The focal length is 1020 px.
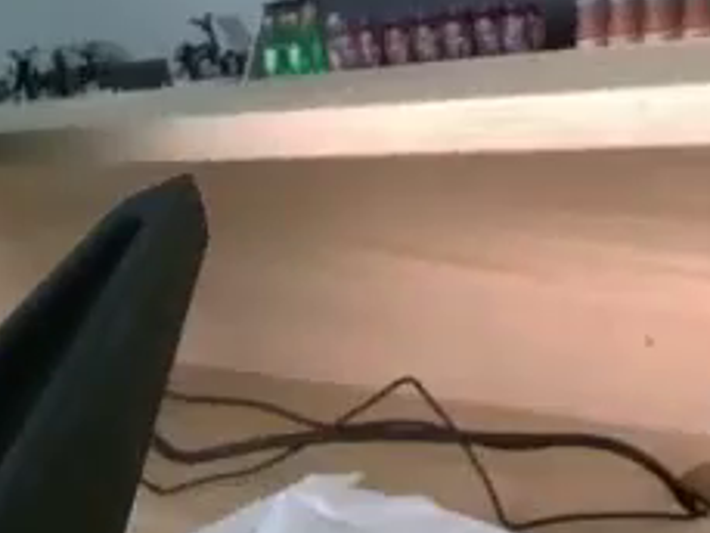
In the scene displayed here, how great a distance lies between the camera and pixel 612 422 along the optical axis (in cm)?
48.3

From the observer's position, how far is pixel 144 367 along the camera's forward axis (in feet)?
0.352

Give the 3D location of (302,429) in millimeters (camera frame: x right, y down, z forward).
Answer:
(-27, 95, 603)

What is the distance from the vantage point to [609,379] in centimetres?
47.8

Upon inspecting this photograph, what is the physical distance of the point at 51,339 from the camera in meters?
0.101

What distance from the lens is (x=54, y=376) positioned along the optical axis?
9.6 centimetres

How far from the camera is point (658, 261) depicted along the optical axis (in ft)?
1.449

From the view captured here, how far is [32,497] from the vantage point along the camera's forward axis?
84 millimetres

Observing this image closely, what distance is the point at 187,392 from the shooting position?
680 millimetres

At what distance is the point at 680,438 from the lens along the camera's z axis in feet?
1.508

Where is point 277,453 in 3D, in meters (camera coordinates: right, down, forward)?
(-0.042, 0.109, 0.603)
